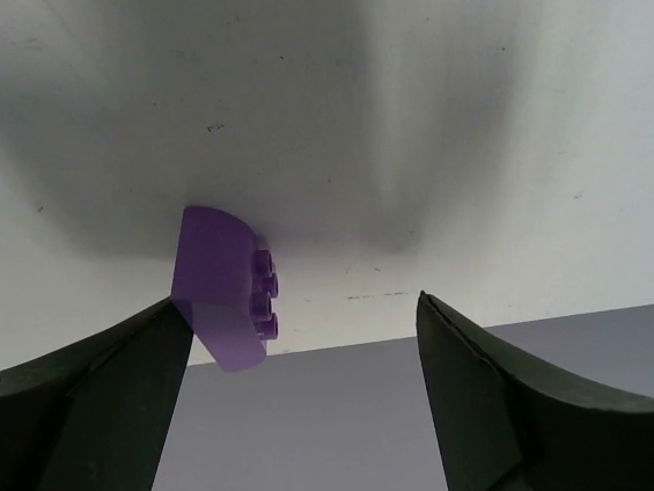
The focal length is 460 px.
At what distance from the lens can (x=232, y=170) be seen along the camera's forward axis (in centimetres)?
13.2

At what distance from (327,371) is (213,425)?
83 millimetres

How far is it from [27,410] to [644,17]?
0.448ft

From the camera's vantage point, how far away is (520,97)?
4.48 inches

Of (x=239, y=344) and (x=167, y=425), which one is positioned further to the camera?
(x=239, y=344)

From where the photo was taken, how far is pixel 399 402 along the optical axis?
277 mm

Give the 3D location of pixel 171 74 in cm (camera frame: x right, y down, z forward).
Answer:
(-3.6, -3.9, 10.3)

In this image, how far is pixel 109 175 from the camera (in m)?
0.132

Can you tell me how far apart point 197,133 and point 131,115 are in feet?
0.054

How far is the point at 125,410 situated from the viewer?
9.7cm

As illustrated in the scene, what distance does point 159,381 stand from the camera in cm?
11.7

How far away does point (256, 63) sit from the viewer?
10.2cm

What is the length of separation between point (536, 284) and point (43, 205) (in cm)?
20.2

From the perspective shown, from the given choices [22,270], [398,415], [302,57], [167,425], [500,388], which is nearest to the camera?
[500,388]

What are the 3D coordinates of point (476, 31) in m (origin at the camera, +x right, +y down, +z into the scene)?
(0.032, -0.046, 0.097)

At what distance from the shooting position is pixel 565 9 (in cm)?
9.4

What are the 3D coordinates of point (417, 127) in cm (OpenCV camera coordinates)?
(2.4, -3.1, 12.1)

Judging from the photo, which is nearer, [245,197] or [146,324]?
[146,324]

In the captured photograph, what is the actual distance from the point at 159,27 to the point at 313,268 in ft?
0.367

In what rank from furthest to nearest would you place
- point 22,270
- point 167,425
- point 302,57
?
point 22,270 → point 167,425 → point 302,57

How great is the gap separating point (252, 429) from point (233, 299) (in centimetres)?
18.9

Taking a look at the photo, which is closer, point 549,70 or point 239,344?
point 549,70

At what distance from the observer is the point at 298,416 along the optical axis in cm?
28.8
